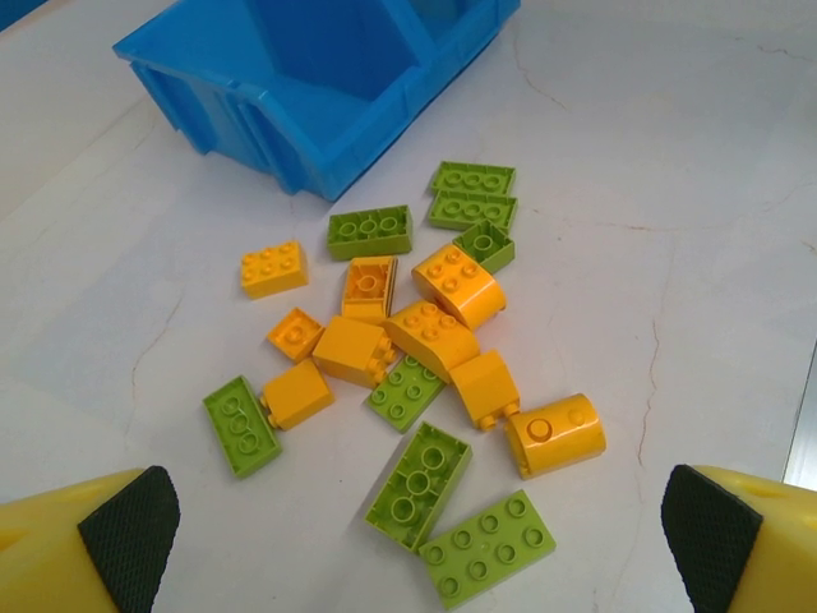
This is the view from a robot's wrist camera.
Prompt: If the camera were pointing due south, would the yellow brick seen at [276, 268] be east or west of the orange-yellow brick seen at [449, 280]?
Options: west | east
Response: east

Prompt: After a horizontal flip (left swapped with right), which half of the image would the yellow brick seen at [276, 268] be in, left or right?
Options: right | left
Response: right

